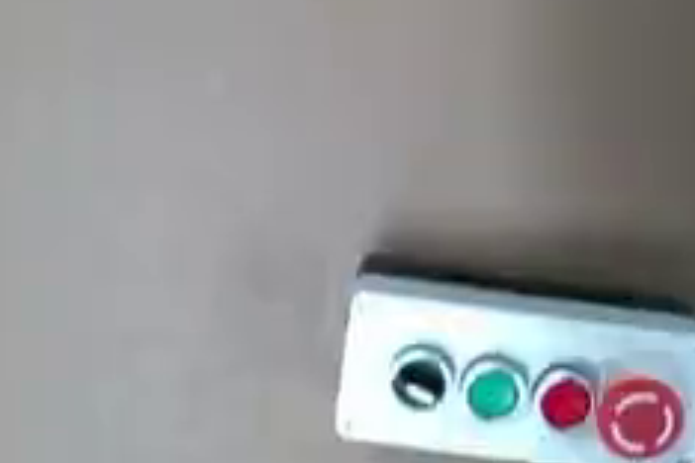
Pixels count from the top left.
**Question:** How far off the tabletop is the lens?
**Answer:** 56.7 centimeters.

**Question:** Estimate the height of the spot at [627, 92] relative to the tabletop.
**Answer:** 0.0 centimeters.

